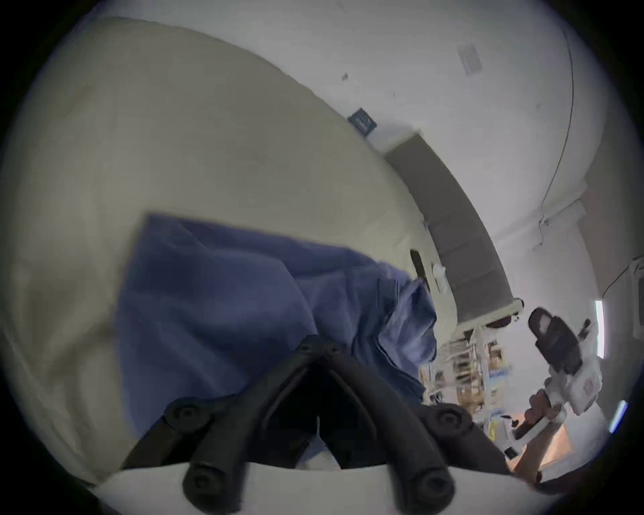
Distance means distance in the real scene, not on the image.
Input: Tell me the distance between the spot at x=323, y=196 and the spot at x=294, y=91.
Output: 55 centimetres
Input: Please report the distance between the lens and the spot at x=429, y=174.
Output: 90 centimetres
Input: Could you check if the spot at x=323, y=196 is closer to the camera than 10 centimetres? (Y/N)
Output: N
